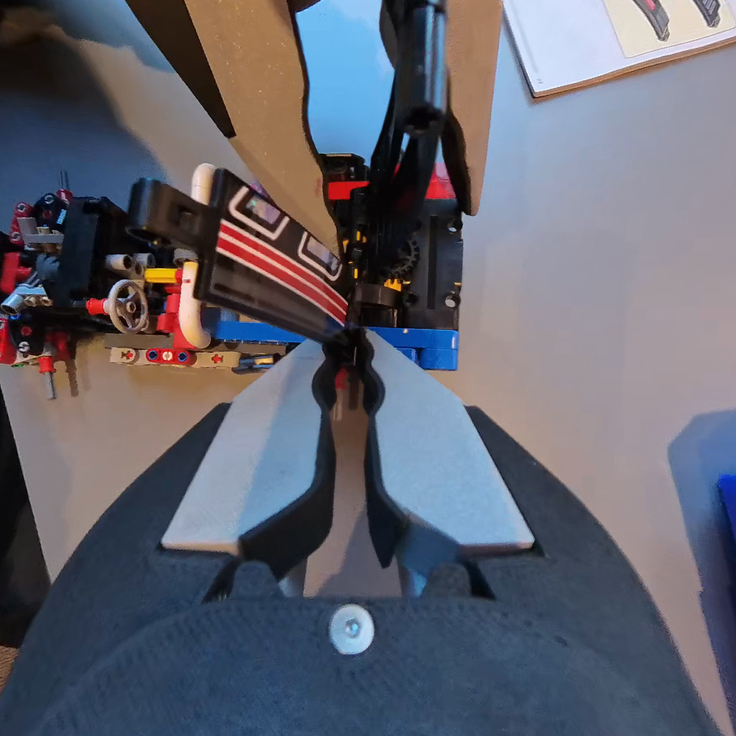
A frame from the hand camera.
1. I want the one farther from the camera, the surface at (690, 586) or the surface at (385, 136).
The surface at (690, 586)
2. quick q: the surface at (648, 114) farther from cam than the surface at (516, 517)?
Yes
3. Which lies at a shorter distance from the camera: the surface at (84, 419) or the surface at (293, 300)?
The surface at (293, 300)
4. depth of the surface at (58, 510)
7.9 inches
